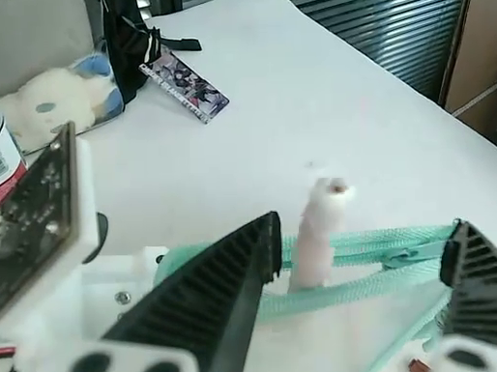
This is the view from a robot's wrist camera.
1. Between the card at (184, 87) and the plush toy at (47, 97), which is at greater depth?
The card.
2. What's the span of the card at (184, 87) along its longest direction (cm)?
9.6 cm.
